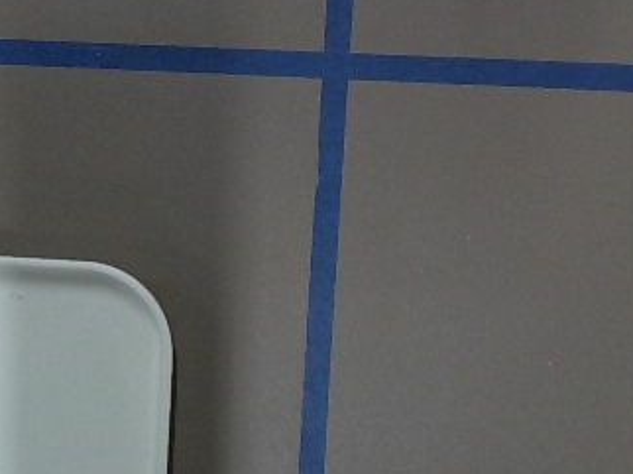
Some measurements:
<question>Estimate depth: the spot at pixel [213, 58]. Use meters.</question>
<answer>The depth is 0.34 meters.</answer>
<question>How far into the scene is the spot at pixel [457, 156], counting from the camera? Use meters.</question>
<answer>That's 0.35 meters.</answer>
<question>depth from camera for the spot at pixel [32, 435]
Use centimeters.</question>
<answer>About 36 centimeters from the camera.</answer>
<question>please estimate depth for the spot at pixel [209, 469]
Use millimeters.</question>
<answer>Approximately 364 millimeters.</answer>
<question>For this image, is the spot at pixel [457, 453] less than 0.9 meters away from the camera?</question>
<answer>yes</answer>
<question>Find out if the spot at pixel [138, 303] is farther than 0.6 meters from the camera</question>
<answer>no</answer>
